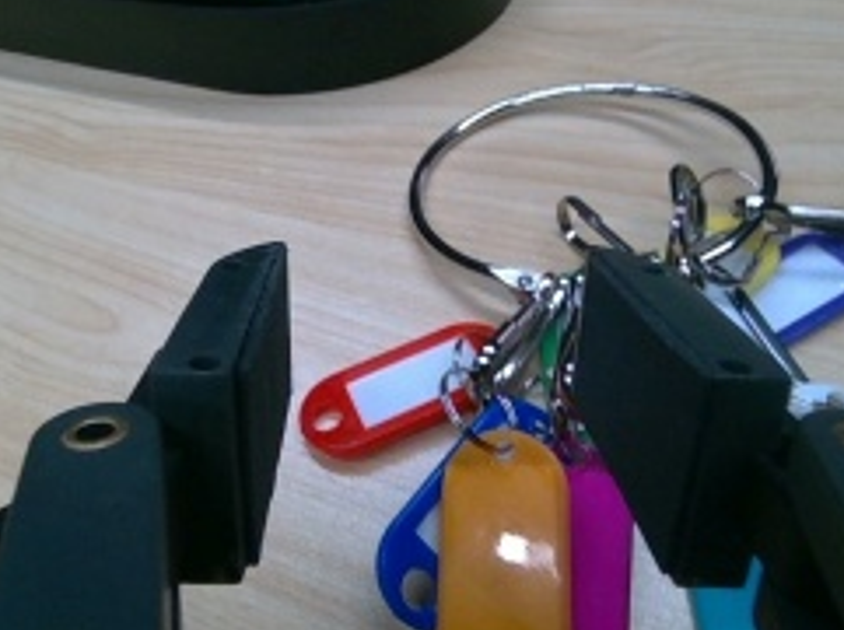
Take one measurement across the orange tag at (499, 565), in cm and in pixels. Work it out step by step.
True span ≈ 2.0 cm
Edge pixels: (443, 565), (569, 565)
Apparent span = 569 - 443 = 126 px
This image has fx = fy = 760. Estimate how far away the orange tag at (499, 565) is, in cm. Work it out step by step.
Depth = focal length * true span / apparent span = 760 * 2.0 / 126 = 12.1 cm
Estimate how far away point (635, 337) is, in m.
0.087
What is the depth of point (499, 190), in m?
0.205
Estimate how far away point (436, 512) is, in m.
0.134
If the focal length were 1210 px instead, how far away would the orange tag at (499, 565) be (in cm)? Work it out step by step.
Depth = focal length * true span / apparent span = 1210 * 2.0 / 126 = 19.2 cm
